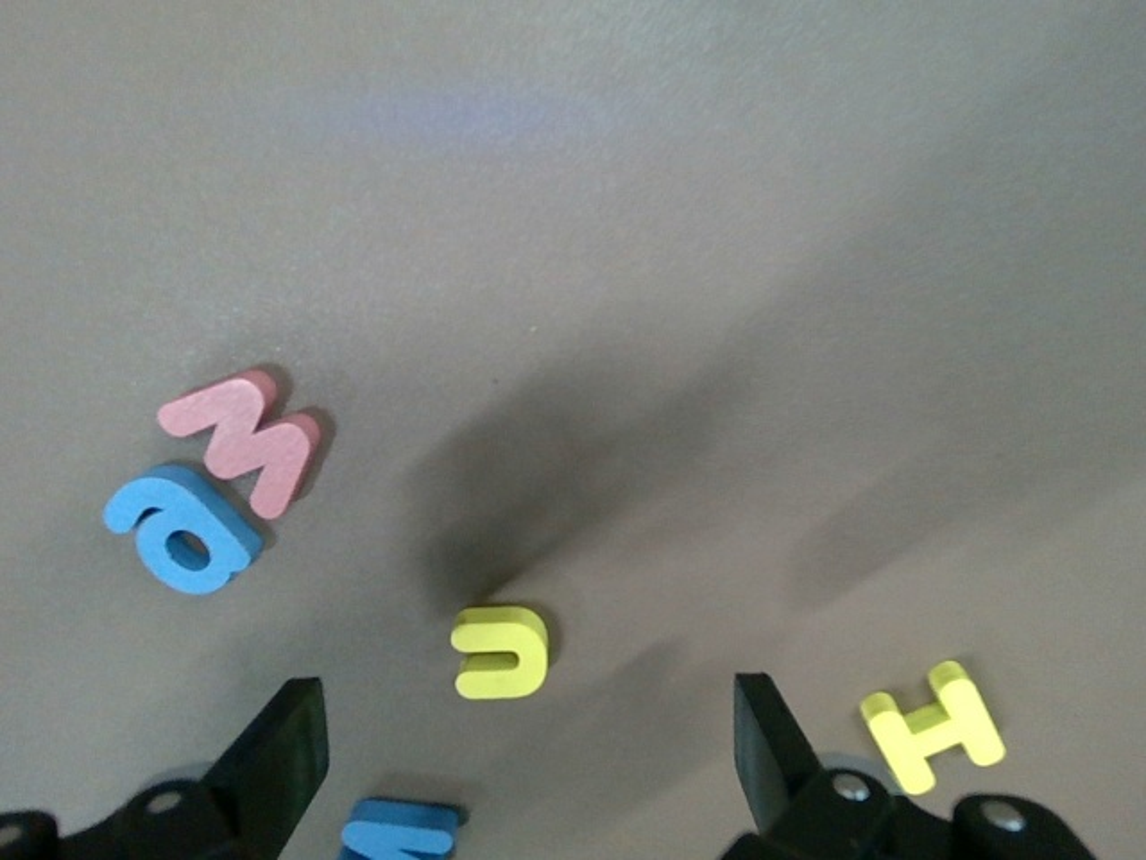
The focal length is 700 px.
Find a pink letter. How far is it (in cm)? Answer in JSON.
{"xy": [242, 439], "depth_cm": 16.0}
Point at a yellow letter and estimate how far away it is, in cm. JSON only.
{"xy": [498, 651], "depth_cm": 18.5}
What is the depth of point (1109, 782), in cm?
20.1
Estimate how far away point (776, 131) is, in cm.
14.6
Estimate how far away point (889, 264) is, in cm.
15.4
